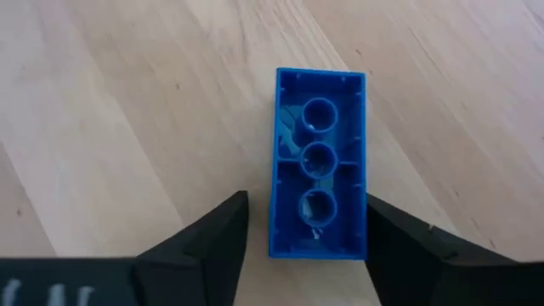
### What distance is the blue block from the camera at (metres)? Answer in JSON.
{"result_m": 0.090}

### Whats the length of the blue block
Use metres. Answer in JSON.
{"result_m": 0.059}

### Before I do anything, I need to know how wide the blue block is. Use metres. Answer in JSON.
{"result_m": 0.029}

